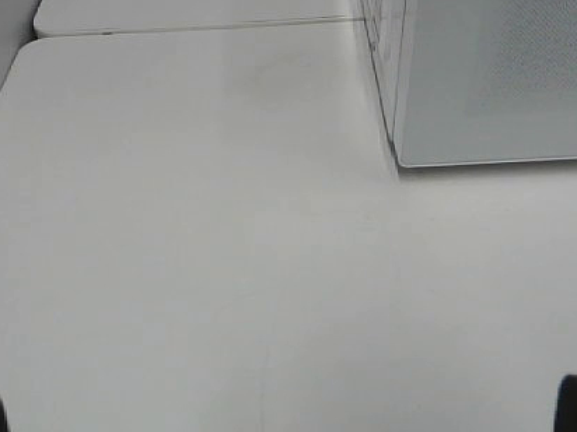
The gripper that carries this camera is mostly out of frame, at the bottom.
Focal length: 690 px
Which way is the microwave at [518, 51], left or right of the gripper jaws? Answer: Right
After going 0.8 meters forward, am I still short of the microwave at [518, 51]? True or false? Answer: False
